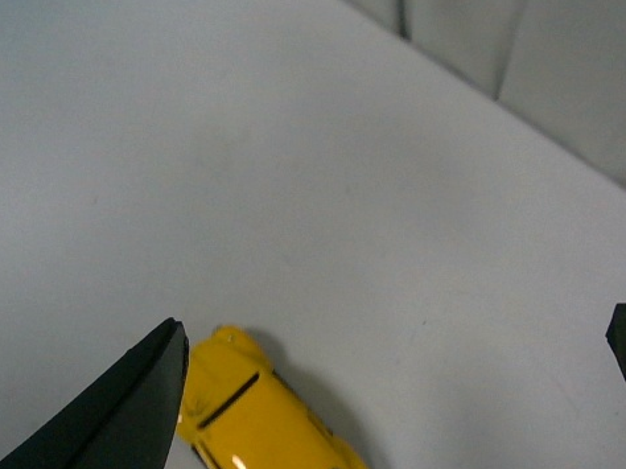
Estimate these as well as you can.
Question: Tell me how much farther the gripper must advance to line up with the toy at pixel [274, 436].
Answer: 4.6 cm forward.

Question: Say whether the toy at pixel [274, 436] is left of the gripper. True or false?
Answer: True.

